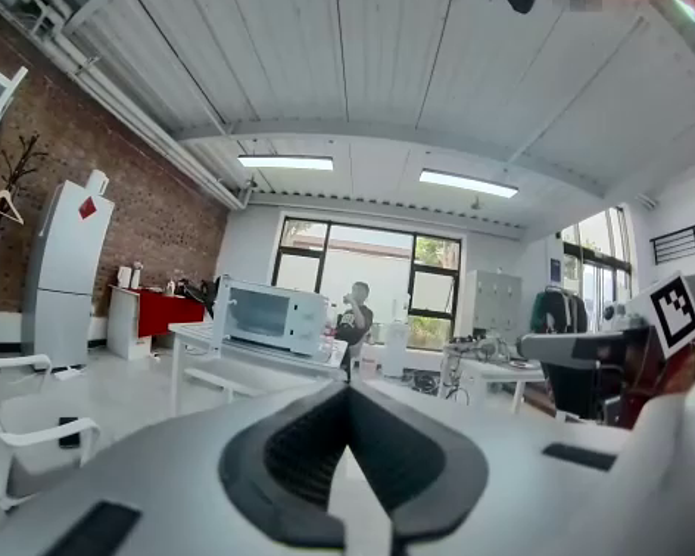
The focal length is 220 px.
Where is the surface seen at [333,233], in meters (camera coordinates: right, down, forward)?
(-0.264, -0.839, 4.147)

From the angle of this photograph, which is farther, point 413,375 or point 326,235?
point 326,235

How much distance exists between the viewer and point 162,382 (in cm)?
158.5

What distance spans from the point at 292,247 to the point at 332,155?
78.38 inches

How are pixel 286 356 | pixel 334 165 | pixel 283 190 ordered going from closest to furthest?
pixel 286 356 → pixel 334 165 → pixel 283 190

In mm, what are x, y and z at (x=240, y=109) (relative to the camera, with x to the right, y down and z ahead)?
(-1150, -1819, 1918)

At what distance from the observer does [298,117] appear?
2.030 metres

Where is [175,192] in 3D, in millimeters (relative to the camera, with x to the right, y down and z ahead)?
(-2453, -1224, 2590)

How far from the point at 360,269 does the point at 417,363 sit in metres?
1.901

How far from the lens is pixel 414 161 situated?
2525 mm

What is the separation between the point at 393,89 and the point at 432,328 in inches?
141.89

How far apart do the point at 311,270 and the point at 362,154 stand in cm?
225.1

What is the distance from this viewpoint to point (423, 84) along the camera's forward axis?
1468mm

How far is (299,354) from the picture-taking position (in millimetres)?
843

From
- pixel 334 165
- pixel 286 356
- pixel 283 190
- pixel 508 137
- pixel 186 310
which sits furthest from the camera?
pixel 283 190

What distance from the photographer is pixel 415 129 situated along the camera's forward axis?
1964mm

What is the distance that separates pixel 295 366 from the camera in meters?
0.770

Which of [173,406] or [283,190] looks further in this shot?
[283,190]

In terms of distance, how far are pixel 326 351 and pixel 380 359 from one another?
8.193ft

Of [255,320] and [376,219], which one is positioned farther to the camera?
[376,219]

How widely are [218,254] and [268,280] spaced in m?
1.156

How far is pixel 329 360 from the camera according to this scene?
2.810 feet

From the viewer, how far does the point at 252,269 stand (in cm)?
382.3
